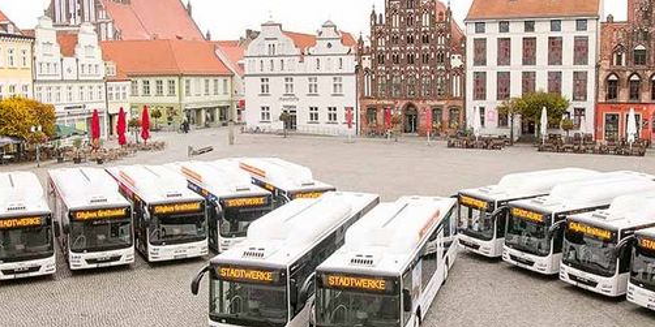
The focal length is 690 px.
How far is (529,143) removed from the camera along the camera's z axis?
53536 millimetres

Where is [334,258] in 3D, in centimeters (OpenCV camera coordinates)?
(17, 192, 1419)

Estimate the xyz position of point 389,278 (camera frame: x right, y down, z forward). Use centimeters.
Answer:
(119, 216, 1311)

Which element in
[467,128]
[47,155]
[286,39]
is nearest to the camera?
[47,155]

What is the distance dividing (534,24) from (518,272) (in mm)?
39918

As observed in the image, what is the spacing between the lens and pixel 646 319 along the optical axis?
1573 centimetres

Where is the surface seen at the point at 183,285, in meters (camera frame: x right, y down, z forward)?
(-3.82, 3.28, 19.38)

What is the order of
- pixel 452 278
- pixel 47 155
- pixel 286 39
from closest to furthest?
pixel 452 278 → pixel 47 155 → pixel 286 39

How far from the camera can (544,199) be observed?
20.0 meters

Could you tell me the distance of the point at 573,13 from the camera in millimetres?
53189

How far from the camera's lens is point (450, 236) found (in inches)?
783

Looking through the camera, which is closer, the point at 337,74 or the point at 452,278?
the point at 452,278

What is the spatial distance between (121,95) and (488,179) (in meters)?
41.1

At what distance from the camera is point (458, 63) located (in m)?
58.5

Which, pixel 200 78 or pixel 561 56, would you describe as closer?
pixel 561 56

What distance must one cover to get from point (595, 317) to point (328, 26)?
50801 mm

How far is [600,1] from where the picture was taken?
53.5 m

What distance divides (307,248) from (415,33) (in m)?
46.7

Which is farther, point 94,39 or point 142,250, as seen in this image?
point 94,39

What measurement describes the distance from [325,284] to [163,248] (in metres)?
8.84

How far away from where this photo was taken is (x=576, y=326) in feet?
50.9

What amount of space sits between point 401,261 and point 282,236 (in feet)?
10.5

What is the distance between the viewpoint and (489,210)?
68.2 feet
